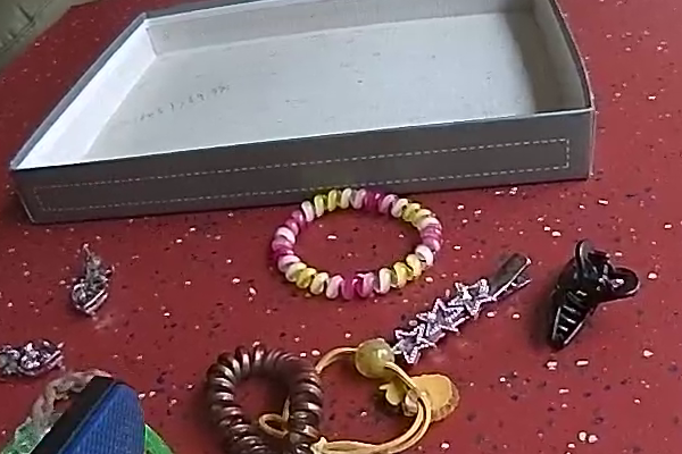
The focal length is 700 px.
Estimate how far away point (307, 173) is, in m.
0.307
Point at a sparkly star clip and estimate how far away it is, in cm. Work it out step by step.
Location: (459, 305)
Endpoints: (392, 353), (530, 258)
Size in pixels = √((530 − 392)² + (353 − 258)²) = 168 px
Real size ≈ 6.2 cm
Distance = focal length × real size / size in pixels = 700 × 6.2 / 168 = 25.8 cm
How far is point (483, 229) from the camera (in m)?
0.293
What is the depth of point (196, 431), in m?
0.221
